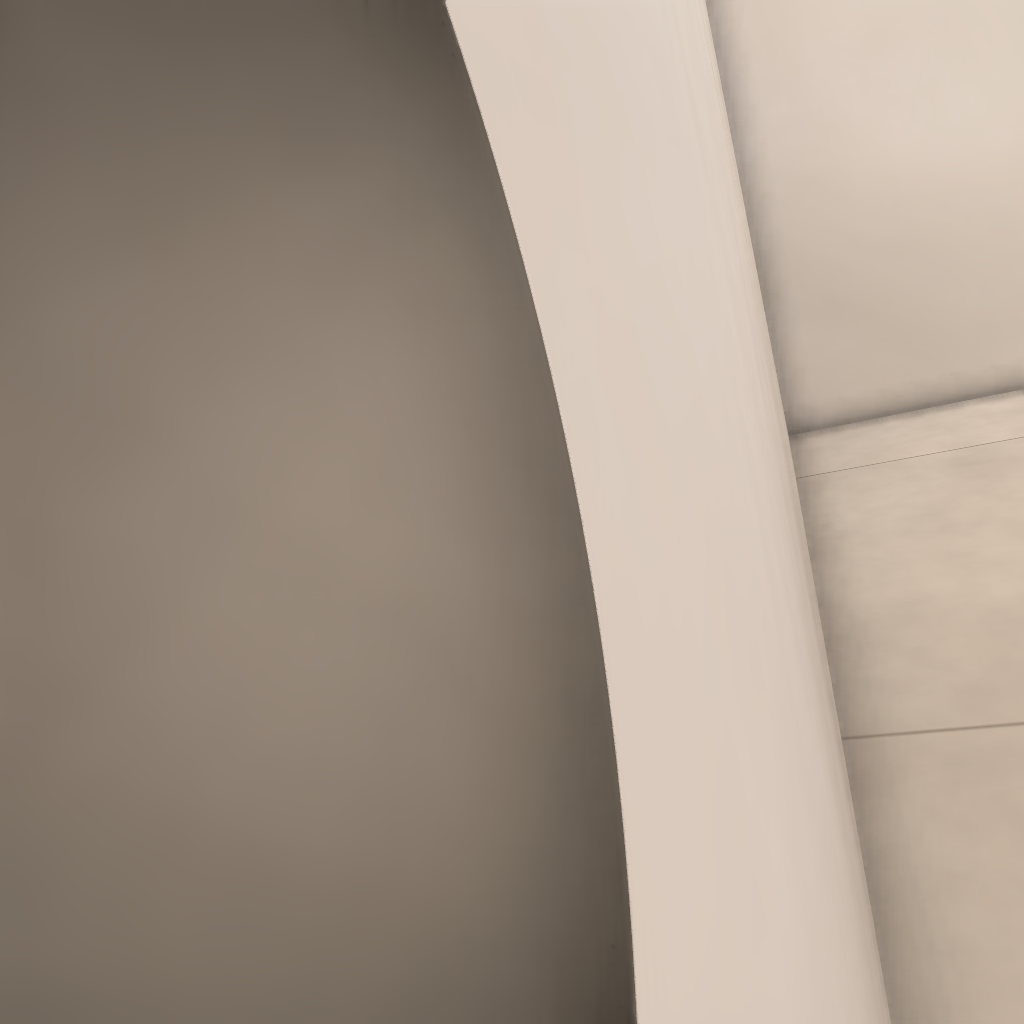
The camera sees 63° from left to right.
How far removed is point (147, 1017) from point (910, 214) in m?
1.24

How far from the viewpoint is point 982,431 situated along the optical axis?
1.03 m

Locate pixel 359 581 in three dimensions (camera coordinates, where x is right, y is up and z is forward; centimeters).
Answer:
(-2.0, -0.9, 10.8)

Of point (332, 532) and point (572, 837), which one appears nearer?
point (332, 532)

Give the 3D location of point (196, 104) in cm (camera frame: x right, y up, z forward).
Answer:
(-3.5, 4.5, 9.3)

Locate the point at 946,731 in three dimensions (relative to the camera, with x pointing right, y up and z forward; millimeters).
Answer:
(277, -140, 535)

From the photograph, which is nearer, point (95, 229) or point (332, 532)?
point (95, 229)

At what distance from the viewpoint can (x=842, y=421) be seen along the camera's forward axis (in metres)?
1.21

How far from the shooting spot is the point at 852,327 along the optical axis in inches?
45.73

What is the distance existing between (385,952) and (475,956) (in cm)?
2.6

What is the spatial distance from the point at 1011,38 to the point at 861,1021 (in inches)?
48.39

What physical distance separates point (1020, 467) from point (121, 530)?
1.00 m

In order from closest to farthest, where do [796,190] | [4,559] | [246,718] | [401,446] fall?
[4,559], [246,718], [401,446], [796,190]

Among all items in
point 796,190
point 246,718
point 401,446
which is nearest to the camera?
point 246,718

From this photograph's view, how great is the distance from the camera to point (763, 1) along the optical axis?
1.05 metres

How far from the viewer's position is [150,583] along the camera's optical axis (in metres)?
0.07

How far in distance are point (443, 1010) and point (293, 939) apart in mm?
36

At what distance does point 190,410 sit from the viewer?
0.08 meters

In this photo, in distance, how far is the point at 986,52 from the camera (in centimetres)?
101.6

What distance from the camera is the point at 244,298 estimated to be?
0.10 m

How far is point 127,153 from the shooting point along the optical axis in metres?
0.08

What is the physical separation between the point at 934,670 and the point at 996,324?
71.8 centimetres

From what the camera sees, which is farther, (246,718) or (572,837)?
(572,837)
